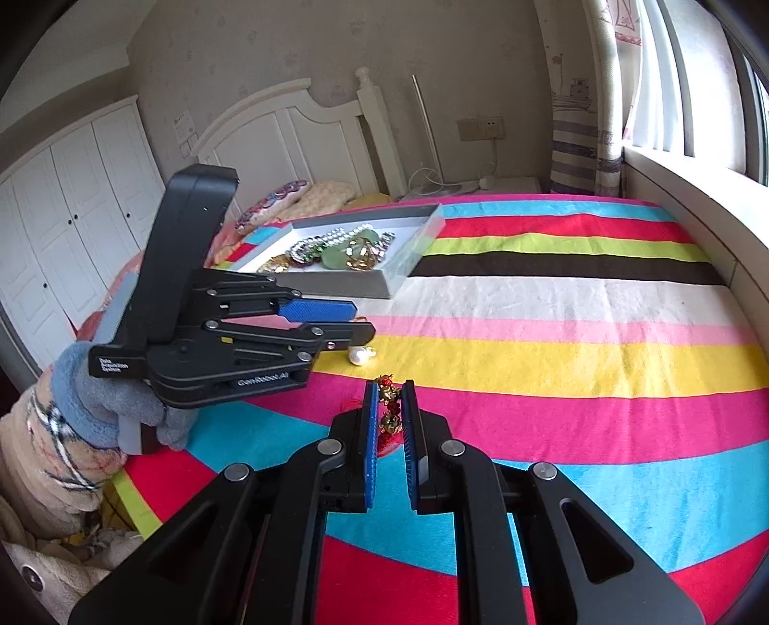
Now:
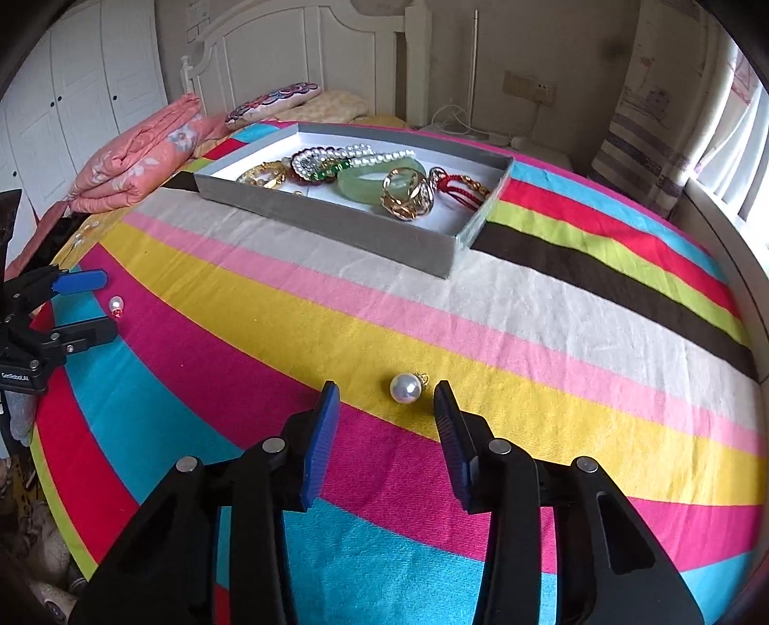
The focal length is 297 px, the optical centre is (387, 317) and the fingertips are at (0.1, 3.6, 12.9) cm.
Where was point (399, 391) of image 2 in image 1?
[355, 358]
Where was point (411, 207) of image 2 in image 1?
[367, 262]
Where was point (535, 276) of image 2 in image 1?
[453, 279]
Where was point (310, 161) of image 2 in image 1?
[303, 249]
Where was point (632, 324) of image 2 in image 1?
[540, 285]
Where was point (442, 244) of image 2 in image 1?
[378, 276]
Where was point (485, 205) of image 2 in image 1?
[410, 243]
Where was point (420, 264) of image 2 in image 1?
[372, 294]
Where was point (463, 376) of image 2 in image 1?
[396, 345]
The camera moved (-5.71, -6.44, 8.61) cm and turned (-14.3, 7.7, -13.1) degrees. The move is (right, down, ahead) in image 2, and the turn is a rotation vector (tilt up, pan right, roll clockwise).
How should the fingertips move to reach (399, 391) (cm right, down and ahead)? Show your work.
Match in image 1: (355, 358)
Lens distortion: small
Corrected for the turn = (355, 358) rotated by (14.3, -7.7, 13.1) degrees = (314, 271)
Shift in y = 271 - 391 = -120 px
Pixels from centre = 271 - 317 = -46 px
Depth = (focal length * move down - pixels from centre * move ahead) / shift = (297 * (-6.44) - (-46) * 8.61) / (-120) = (-1912.68 - (-396.06)) / (-120) = -1516.62 / (-120) = 12.6 cm
Right of the camera = (x - centre x) * depth / focal length = (399 - 387) * 12.6 / 297 = 0.5 cm
Down from the camera = (y - centre y) * depth / focal length = (391 - 317) * 12.6 / 297 = 3.1 cm
From the fingertips = (right, down, depth) - fingertips = (0.5, 3.1, 12.6) - (0.1, 3.6, 12.9) = (0.4, -0.5, -0.3) cm
Would the fingertips close on that exact spot? yes
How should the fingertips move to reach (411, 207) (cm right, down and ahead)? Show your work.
Match in image 1: (367, 262)
Lens distortion: small
Corrected for the turn = (367, 262) rotated by (14.3, -7.7, 13.1) degrees = (346, 170)
Shift in x = 346 - 411 = -65 px
Pixels from centre = 346 - 387 = -41 px
Depth = (focal length * move right - pixels from centre * move ahead) / shift = (297 * (-5.71) - (-41) * 8.61) / (-65) = (-1695.87 - (-353.01)) / (-65) = -1342.86 / (-65) = 20.7 cm
Right of the camera: about 1.8 cm
Down from the camera: about -8.1 cm
From the fingertips = (right, down, depth) - fingertips = (1.8, -8.1, 20.7) - (0.1, 3.6, 12.9) = (1.7, -11.7, 7.8) cm
Would the fingertips close on that exact spot? no
